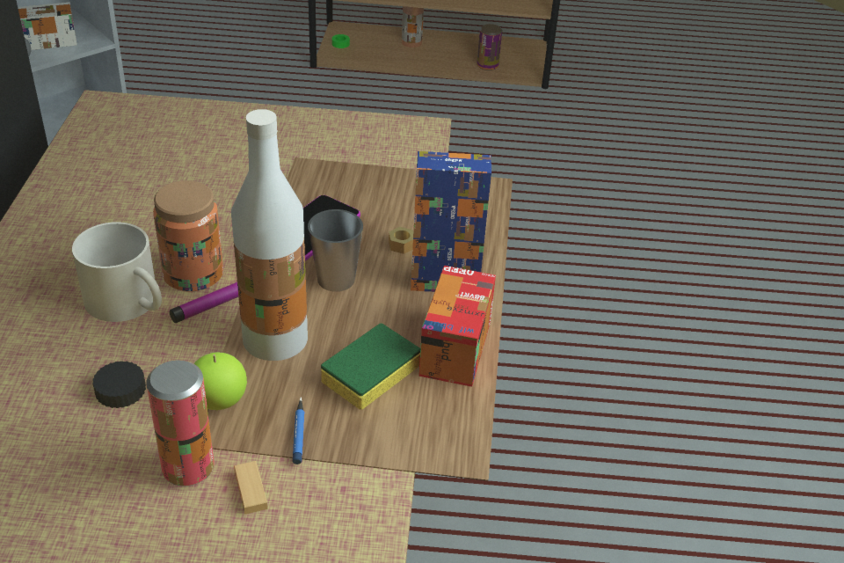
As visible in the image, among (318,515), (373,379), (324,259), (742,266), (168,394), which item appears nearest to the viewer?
(168,394)

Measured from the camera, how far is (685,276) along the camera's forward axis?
2.444m

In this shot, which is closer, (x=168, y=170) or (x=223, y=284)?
(x=223, y=284)

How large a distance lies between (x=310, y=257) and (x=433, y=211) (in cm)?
20.6

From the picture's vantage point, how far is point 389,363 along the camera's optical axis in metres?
1.170

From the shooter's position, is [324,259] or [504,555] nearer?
[324,259]

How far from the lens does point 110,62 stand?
7.776 feet

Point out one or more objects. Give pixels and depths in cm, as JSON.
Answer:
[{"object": "marker", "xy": [204, 303], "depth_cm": 125.4}, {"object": "cap", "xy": [119, 384], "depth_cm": 114.5}]

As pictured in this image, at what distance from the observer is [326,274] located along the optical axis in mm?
1283

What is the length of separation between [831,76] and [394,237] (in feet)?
7.657

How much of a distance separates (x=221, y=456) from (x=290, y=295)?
189 mm

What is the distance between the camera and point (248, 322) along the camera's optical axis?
1.180 m

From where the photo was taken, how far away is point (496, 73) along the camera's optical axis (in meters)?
3.123

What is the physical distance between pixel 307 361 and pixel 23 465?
32.1cm

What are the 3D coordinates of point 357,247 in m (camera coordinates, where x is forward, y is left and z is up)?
(1.269, 0.078, 0.041)

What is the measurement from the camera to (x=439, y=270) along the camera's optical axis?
4.225ft

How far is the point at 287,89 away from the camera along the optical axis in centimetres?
301.7

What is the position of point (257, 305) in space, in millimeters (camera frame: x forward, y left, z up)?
(1154, 181, -27)
